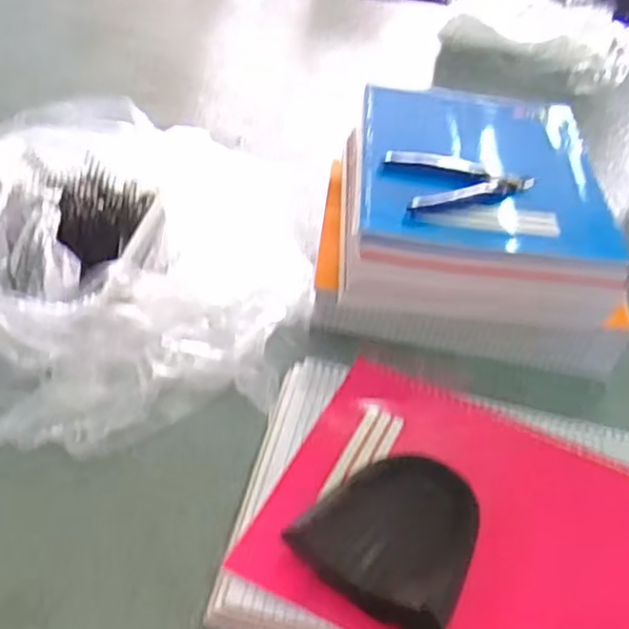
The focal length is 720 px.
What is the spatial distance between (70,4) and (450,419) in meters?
0.88

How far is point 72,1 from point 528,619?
102.3cm

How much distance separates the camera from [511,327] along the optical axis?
0.57 meters

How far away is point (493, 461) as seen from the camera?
486 mm

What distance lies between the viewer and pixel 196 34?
1.08 m

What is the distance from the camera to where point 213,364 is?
50.2 centimetres

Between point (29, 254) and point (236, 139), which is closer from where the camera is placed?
point (29, 254)

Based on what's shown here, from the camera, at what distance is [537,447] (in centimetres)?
49.8

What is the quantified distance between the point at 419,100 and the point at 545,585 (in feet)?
1.60

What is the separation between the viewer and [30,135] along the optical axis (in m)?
0.67

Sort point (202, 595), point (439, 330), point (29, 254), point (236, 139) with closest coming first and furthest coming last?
point (202, 595)
point (29, 254)
point (439, 330)
point (236, 139)

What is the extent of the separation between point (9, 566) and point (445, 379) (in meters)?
0.34

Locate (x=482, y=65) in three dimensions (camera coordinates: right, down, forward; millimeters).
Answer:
(253, -374, 1077)

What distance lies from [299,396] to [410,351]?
120 millimetres

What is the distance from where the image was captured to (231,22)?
114.3cm

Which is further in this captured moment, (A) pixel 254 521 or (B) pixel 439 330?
(B) pixel 439 330

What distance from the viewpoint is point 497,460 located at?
1.597ft

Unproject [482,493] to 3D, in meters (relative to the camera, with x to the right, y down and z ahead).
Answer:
(0.109, 0.116, 0.466)

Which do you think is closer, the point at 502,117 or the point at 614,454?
the point at 614,454

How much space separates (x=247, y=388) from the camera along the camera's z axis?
528 millimetres

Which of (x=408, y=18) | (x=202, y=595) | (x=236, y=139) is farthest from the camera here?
(x=408, y=18)

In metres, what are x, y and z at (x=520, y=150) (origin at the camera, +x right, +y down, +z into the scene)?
(0.184, -0.147, 0.641)

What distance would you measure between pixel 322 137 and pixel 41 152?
0.35 metres
